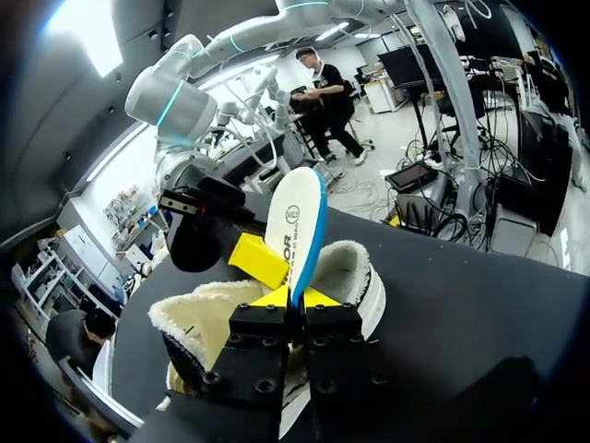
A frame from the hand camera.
i need the depth for pixel x=385, y=148
Report lengths in meters.
Answer: Approx. 2.05 m.
Give me the range from the camera to the insole at x=297, y=217. Report lengths in meters.
Answer: Approx. 0.13 m.
Work out how far pixel x=392, y=97 is from the camera's viewpoint. Report lengths in meters.
Answer: Approx. 2.90 m.
Can you estimate how far pixel x=392, y=97 is from the insole at x=297, y=217? Report lengths in meters.
Answer: Approx. 4.03 m.
Depth of pixel x=145, y=191 from the viewer? Report lengths in meters.
Answer: Approx. 3.53 m.
What distance is there between pixel x=385, y=148 and pixel x=383, y=218? Report lengths in meters.
Answer: Approx. 1.22 m.
Range to pixel x=414, y=114? Report lengths in meters.
Answer: Approx. 2.48 m.
